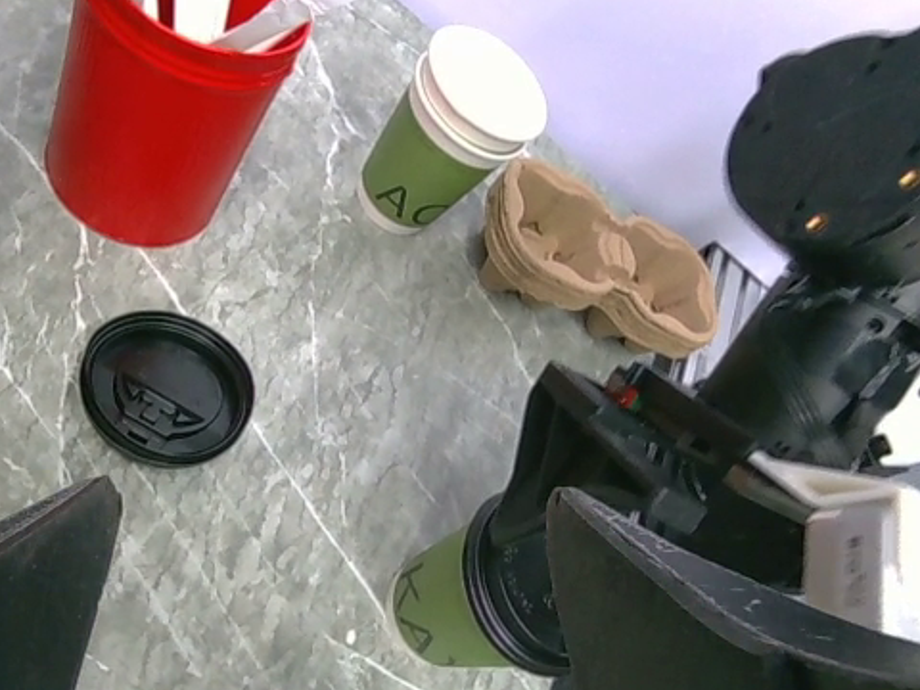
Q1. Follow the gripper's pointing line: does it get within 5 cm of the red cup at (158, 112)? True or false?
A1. False.

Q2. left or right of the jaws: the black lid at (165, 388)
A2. Left.

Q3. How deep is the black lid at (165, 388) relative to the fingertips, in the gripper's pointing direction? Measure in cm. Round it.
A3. 19 cm.

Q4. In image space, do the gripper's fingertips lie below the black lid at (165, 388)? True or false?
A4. True.

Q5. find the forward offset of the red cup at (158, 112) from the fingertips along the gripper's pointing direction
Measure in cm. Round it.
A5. 26 cm.

